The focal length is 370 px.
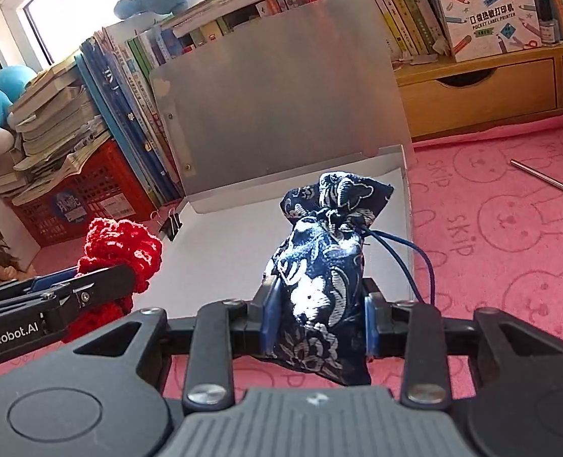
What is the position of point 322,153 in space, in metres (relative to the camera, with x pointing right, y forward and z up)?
(0.049, 0.449, 0.091)

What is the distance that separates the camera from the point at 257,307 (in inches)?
4.16

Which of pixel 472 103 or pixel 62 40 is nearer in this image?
pixel 472 103

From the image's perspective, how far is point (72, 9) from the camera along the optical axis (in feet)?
2.093

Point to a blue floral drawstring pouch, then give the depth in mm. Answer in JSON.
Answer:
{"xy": [322, 258], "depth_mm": 129}

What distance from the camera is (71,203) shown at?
0.623m

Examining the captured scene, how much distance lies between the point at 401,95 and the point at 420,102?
0.025 m

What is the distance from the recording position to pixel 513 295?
24.0 cm

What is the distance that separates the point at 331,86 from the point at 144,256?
0.295 meters

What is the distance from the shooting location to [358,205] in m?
0.146

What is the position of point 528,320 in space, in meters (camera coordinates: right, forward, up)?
(0.172, 0.220, -0.070)

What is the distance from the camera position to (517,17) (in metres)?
0.317

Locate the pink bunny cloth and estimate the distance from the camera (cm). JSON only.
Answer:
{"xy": [549, 258], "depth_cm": 24.5}

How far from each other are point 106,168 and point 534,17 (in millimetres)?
635

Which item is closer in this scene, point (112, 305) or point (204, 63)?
point (112, 305)

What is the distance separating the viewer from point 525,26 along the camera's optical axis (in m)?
0.320

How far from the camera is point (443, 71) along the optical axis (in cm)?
38.2

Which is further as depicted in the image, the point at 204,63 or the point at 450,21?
the point at 204,63

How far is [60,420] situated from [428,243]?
0.318 m
